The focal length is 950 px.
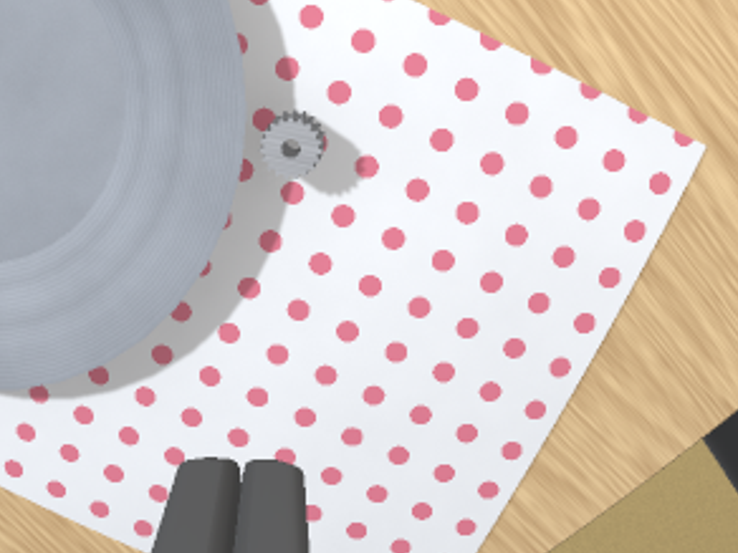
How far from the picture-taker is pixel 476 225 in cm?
38.0

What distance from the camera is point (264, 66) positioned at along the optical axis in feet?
1.182

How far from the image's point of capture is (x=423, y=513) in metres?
0.424

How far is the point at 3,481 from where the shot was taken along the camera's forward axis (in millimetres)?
423

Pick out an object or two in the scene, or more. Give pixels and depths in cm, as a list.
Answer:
- gear (289, 155): 35.7 cm

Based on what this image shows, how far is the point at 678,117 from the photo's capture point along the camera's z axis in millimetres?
366
